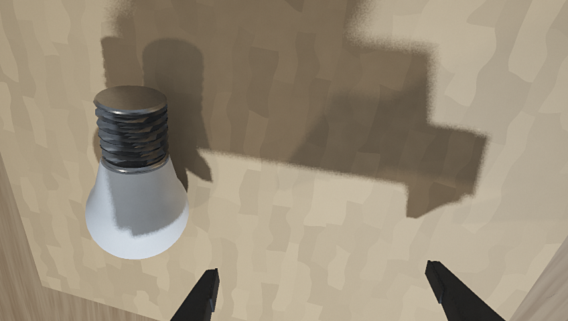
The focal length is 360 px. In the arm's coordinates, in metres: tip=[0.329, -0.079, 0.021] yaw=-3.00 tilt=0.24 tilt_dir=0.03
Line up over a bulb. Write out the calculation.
Bulb: at (134, 176)
Going straight down, the gripper lands at: (331, 220)
Gap right in the picture ≈ -0.072 m
Gap up in the picture ≈ 0.036 m
Picture right, in the arm's axes = (cos(yaw), sin(yaw)) = (cos(-3.00), sin(-3.00)) = (-0.990, -0.141)
Picture up, in the arm's axes = (-sin(yaw), cos(yaw)) = (0.141, -0.990)
Move = gap right · picture right + gap up · picture up = -0.072 · (-0.990, -0.141) + 0.036 · (0.141, -0.990) = (0.076, -0.025) m
Target = tip + move = (0.329, -0.079) + (0.076, -0.025) = (0.405, -0.104) m
Length of the move = √(0.076² + (-0.025)²) = 0.080 m
Lined up already (within 0.02 m)? 0.080 ≥ 0.02, so no
